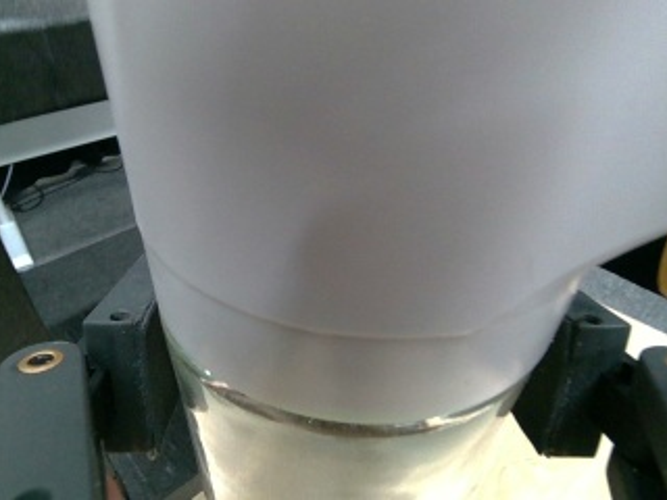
| distance camera to the spot at (353,411) | 7 centimetres |
| point-to-point distance the spot at (461,398)–the spot at (297,232) | 4 centimetres |
| the spot at (257,340) camera range | 6 centimetres |
